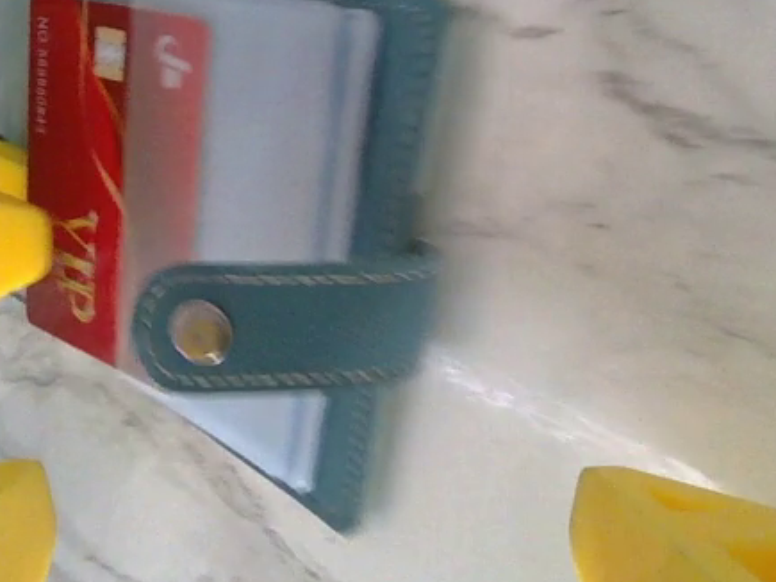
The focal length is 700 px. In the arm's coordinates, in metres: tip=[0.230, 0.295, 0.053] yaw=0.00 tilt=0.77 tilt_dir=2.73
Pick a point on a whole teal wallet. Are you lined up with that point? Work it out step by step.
Whole teal wallet: pixel (330, 329)
Going straight down, the gripper lands at: (472, 406)
Offset right in the image ≈ -0.014 m
Offset up in the image ≈ 0.016 m
Image right, in the arm's axes = (cos(yaw), sin(yaw)) = (cos(0.00), sin(0.00)) = (1.000, 0.000)
Image up, in the arm's axes = (-sin(yaw), cos(yaw)) = (0.000, 1.000)
Move = offset right × image right + offset up × image up = -0.014 × (1.000, 0.000) + 0.016 × (0.000, 1.000) = (-0.014, 0.016) m
New position = tip + move = (0.230, 0.295) + (-0.014, 0.016) = (0.216, 0.311) m
Length of the move = √((-0.014)² + 0.016²) = 0.021 m
Lined up (within 0.02 m)? 0.021 ≥ 0.02, so no
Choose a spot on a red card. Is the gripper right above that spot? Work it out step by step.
Red card: pixel (116, 88)
Going straight down, the gripper lands at: (472, 406)
Offset right in the image ≈ -0.080 m
Offset up in the image ≈ 0.057 m
Image right, in the arm's axes = (cos(yaw), sin(yaw)) = (cos(0.00), sin(0.00)) = (1.000, 0.000)
Image up, in the arm's axes = (-sin(yaw), cos(yaw)) = (0.000, 1.000)
Move = offset right × image right + offset up × image up = -0.080 × (1.000, 0.000) + 0.057 × (0.000, 1.000) = (-0.080, 0.057) m
New position = tip + move = (0.230, 0.295) + (-0.080, 0.057) = (0.150, 0.352) m
Length of the move = √((-0.080)² + 0.057²) = 0.098 m
Lined up (within 0.02 m)? 0.098 ≥ 0.02, so no
